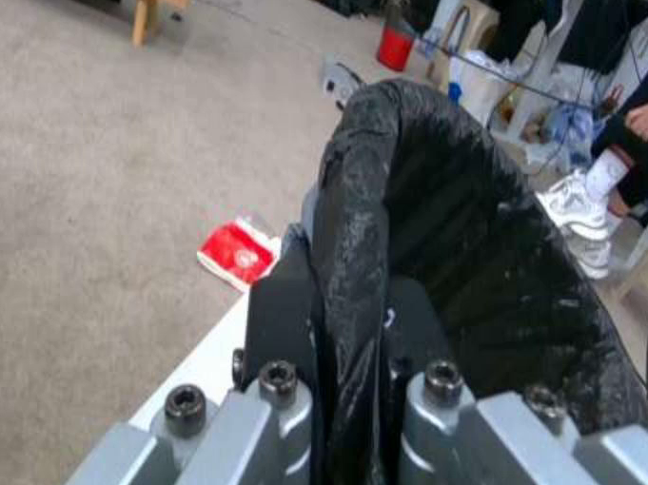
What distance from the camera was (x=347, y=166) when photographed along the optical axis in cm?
12.9

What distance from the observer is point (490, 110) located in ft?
7.456

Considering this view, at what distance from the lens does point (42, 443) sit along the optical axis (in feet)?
1.789

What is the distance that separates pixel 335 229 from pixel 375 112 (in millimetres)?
44

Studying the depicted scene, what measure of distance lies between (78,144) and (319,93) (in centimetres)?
110.5

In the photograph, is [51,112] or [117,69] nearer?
[51,112]

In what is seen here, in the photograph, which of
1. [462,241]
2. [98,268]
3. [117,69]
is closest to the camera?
[462,241]

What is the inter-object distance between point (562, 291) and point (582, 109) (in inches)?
110.99

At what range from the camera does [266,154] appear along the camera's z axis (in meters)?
1.357

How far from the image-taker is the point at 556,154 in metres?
2.587

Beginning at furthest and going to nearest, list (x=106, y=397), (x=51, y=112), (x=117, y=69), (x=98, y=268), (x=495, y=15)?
(x=495, y=15)
(x=117, y=69)
(x=51, y=112)
(x=98, y=268)
(x=106, y=397)

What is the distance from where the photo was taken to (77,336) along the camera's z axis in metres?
0.674

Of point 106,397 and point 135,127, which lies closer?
point 106,397

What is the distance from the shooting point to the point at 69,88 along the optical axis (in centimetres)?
118.2

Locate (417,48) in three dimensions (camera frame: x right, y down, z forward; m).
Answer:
(0.700, -1.101, 3.602)

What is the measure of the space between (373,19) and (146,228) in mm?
3186

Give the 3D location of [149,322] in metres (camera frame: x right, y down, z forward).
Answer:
(-0.291, 0.101, 0.748)

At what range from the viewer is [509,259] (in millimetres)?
231

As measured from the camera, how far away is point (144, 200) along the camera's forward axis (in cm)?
97.3

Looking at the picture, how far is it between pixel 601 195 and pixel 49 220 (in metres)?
1.537

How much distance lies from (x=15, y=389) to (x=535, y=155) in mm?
2539

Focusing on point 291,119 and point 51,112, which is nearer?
point 51,112

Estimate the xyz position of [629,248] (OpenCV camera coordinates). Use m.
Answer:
(1.254, 0.022, 1.988)
